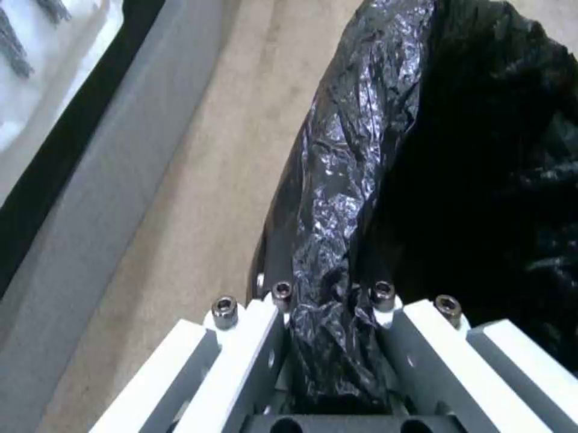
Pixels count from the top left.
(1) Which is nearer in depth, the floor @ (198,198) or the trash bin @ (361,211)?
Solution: The trash bin
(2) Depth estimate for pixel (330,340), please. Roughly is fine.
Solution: 90 mm
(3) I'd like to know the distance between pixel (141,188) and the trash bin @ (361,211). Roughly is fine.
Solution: 590 mm
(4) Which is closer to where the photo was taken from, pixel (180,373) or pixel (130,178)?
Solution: Pixel (180,373)
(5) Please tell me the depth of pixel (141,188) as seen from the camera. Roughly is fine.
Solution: 591 mm
